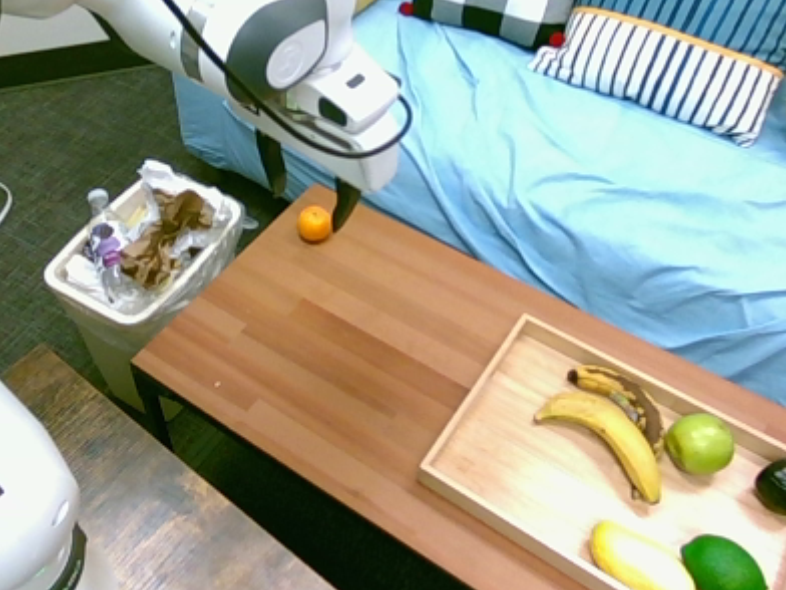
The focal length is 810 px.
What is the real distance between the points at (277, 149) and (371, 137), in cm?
16.2
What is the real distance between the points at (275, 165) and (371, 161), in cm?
16.8
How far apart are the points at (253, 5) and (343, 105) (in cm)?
14.3
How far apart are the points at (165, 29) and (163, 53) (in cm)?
2.1
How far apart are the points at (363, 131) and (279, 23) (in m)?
0.163
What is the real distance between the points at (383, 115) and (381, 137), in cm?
2.2
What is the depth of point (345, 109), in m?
0.732
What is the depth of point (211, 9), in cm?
63.5
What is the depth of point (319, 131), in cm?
80.0
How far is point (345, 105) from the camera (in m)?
0.733
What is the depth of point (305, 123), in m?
0.808
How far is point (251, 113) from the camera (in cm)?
85.9
